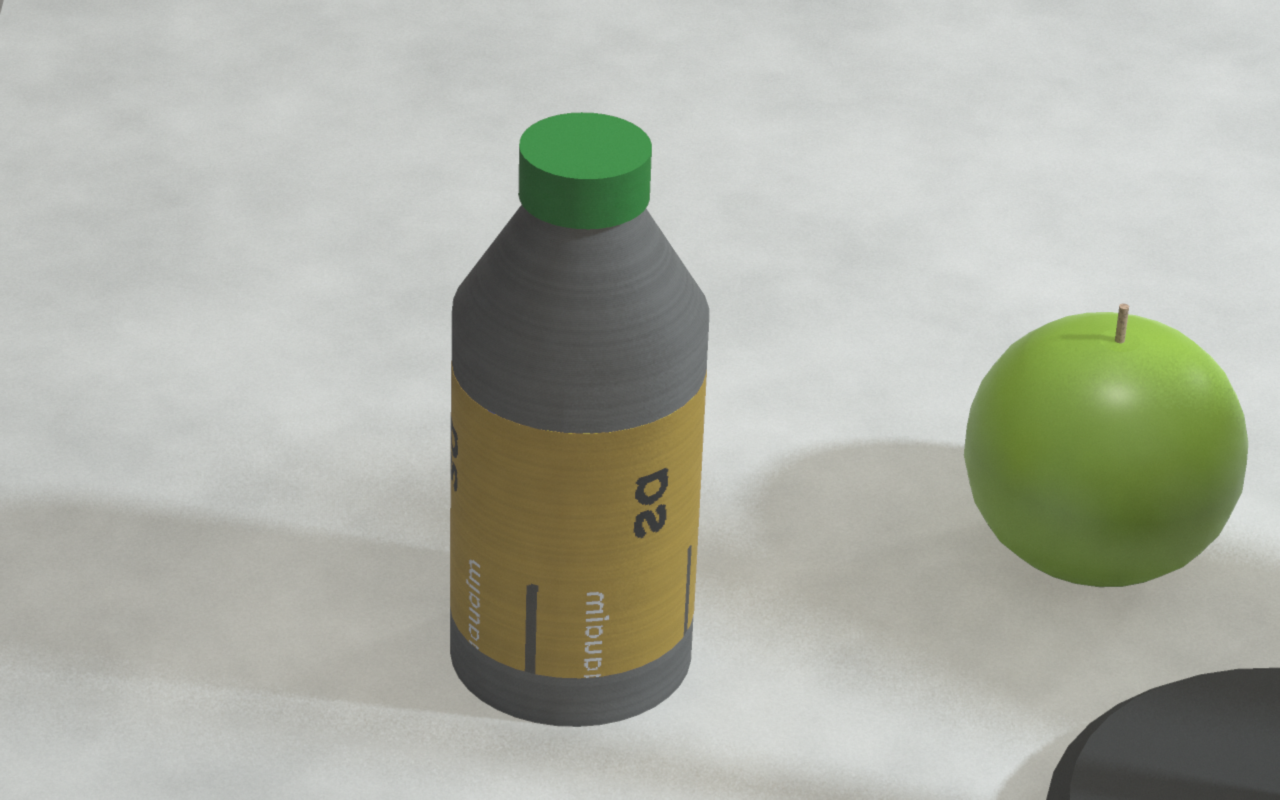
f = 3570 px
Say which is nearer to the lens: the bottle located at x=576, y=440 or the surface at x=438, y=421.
bottle located at x=576, y=440
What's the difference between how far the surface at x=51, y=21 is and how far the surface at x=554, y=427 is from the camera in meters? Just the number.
0.333
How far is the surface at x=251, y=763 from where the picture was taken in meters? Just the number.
0.844
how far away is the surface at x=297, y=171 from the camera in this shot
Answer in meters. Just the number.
1.072
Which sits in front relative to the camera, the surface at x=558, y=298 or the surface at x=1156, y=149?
surface at x=558, y=298
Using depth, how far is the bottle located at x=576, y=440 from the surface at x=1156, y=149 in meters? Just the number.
0.347
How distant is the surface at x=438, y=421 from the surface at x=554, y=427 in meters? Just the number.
0.158
